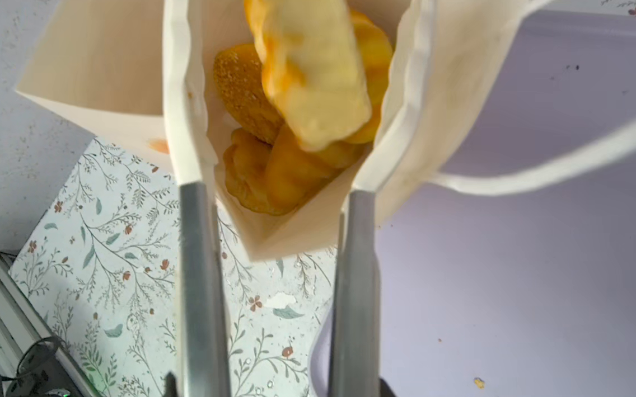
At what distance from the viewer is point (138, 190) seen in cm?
47.6

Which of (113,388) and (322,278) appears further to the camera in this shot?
(113,388)

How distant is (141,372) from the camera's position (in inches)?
15.18

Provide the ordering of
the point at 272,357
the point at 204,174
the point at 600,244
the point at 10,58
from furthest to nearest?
1. the point at 10,58
2. the point at 272,357
3. the point at 600,244
4. the point at 204,174

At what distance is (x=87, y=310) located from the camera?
43.7 cm

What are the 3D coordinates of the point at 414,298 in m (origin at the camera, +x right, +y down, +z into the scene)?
(0.077, 0.077, 0.325)

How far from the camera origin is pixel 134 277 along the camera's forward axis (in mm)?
430

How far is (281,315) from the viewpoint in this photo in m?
0.359

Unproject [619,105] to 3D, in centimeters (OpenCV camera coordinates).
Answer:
(23.9, -7.1, 32.5)

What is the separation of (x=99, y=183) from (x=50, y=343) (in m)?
0.200

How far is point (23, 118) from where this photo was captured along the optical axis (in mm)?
515

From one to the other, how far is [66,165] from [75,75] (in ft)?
1.825

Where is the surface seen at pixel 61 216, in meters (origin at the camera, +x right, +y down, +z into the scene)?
(-0.370, 0.024, 0.507)

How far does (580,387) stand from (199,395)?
0.292 m

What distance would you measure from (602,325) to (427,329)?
114 mm

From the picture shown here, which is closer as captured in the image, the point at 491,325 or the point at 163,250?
the point at 491,325

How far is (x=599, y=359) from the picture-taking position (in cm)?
27.7

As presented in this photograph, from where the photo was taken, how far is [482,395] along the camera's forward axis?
11.40 inches

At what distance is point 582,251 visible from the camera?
300mm

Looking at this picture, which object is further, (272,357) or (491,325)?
(272,357)

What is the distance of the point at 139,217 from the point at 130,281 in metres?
0.076

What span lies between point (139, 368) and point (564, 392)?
0.376 meters

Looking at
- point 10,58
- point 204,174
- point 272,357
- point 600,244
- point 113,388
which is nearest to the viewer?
point 204,174
